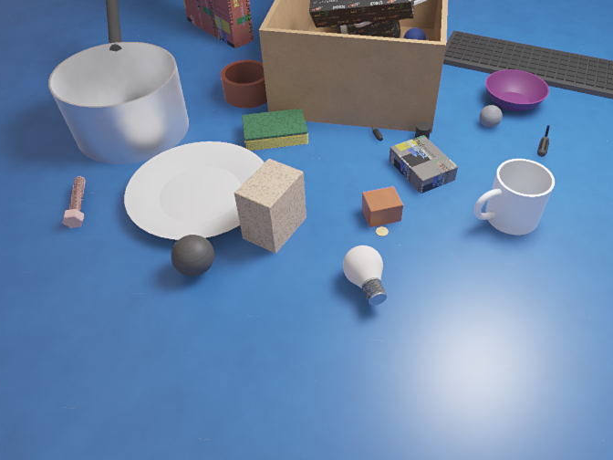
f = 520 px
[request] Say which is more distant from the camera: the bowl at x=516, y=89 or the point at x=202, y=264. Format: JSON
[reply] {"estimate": "bowl at x=516, y=89"}
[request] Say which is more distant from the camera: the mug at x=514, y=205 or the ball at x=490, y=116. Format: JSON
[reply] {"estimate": "ball"}
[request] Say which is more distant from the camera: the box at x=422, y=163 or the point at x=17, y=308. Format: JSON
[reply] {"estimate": "box at x=422, y=163"}
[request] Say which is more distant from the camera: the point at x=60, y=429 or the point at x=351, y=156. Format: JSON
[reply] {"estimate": "point at x=351, y=156"}
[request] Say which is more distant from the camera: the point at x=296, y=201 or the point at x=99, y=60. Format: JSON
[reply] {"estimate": "point at x=99, y=60"}
